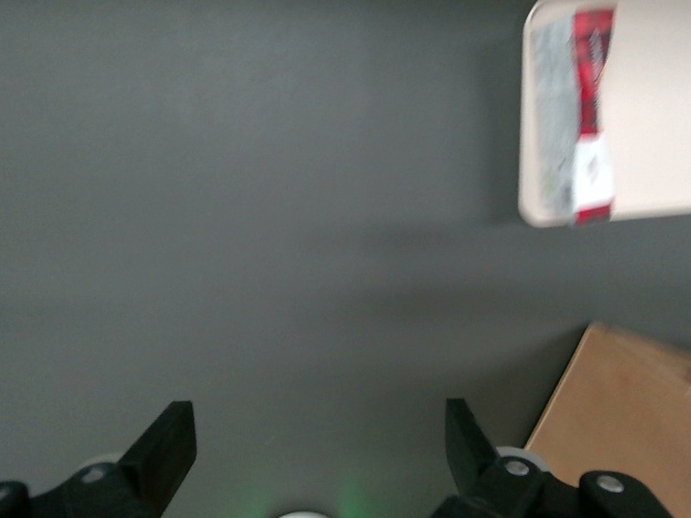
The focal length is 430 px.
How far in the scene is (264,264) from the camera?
0.572 meters

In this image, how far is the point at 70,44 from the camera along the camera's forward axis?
1.611 ft

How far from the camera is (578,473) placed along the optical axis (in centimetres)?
54.9

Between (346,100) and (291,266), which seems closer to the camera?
(346,100)

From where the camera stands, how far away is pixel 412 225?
0.564 metres

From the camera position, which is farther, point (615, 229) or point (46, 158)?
point (615, 229)

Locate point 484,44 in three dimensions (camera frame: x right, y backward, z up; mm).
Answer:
(163, -504, 251)

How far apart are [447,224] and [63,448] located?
655 millimetres

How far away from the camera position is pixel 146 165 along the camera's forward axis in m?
0.531

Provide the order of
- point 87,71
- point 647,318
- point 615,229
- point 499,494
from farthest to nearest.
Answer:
point 647,318
point 615,229
point 87,71
point 499,494

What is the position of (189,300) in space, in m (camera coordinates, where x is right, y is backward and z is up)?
(-0.212, -0.582, -0.056)

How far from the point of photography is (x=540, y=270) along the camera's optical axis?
0.589 meters

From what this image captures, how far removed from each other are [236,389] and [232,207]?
0.267 meters

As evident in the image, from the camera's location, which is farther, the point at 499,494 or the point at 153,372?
the point at 153,372

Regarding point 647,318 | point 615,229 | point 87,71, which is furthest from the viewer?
point 647,318

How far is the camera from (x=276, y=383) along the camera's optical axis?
623 mm

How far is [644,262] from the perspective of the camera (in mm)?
592

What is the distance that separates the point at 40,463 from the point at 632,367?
0.845 metres

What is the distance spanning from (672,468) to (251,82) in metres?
0.618

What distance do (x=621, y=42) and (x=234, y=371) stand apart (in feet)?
2.117

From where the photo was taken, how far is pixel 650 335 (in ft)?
2.049

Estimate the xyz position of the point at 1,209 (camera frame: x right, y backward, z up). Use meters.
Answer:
(-0.431, -0.540, 0.063)

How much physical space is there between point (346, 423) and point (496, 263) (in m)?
0.324
